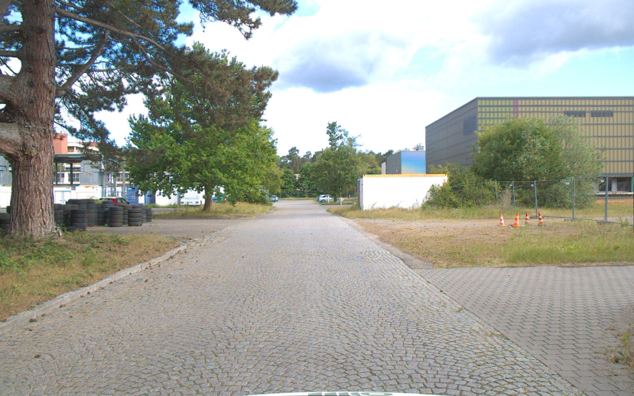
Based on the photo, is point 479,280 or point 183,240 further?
point 183,240

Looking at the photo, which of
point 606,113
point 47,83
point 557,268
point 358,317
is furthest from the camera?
point 606,113

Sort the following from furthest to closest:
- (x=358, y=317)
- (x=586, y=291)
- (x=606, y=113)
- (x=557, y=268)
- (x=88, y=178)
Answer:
(x=88, y=178), (x=606, y=113), (x=557, y=268), (x=586, y=291), (x=358, y=317)

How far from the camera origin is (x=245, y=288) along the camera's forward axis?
8.93 meters

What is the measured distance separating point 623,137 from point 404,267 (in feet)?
167

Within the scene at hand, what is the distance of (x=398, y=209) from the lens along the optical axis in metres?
36.0

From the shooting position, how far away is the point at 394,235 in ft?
64.0

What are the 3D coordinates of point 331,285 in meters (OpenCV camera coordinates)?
(0.16, 1.46, 9.00)

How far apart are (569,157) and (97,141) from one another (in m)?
33.5

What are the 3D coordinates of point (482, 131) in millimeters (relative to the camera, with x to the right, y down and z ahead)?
(15797, -5994, 52661)

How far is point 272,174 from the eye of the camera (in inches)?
2573

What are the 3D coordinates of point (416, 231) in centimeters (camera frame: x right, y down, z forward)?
(382, 139, 2152)

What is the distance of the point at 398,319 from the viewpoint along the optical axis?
653 cm

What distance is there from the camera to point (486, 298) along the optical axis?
792 cm

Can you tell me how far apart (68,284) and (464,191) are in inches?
1272

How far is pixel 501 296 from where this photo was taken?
8038mm

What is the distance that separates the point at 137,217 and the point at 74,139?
6.94 meters

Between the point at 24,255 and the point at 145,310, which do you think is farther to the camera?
the point at 24,255

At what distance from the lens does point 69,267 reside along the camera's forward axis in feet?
33.5

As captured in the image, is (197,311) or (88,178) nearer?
(197,311)

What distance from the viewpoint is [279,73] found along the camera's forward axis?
1842 cm

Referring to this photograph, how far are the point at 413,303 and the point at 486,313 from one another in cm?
103

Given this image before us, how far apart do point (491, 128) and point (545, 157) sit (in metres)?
6.50
